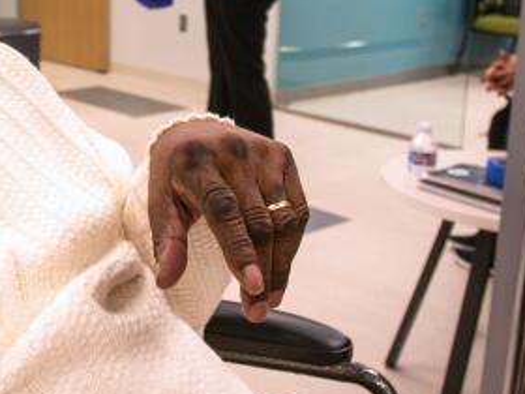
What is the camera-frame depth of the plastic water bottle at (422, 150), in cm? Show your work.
Edges: (426, 123), (421, 177)
Physical span across the line of sight ≈ 11.6 cm
Span in pixels = √((426 - 421)² + (177 - 123)²) = 54 px
Focal length ≈ 1000 px
Depth = focal length × physical span / span in pixels = 1000 × 11.6 / 54 = 214.8 cm
